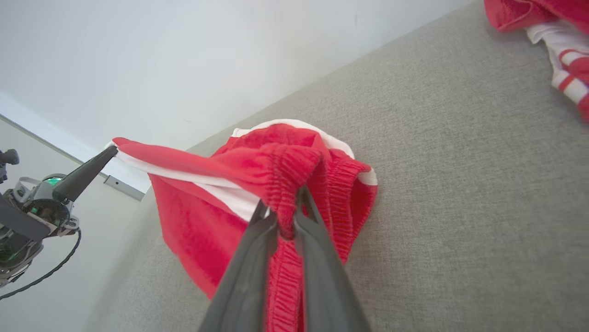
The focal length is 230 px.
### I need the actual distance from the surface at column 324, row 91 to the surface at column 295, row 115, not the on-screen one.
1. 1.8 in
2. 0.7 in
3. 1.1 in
1

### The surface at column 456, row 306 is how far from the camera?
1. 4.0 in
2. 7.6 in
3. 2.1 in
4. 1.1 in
1

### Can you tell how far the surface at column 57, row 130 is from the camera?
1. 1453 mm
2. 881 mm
2

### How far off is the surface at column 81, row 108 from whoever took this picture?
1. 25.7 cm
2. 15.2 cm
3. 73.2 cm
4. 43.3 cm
3

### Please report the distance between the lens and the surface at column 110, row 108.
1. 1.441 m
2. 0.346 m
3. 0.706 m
3

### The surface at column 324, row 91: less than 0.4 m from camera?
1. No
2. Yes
2

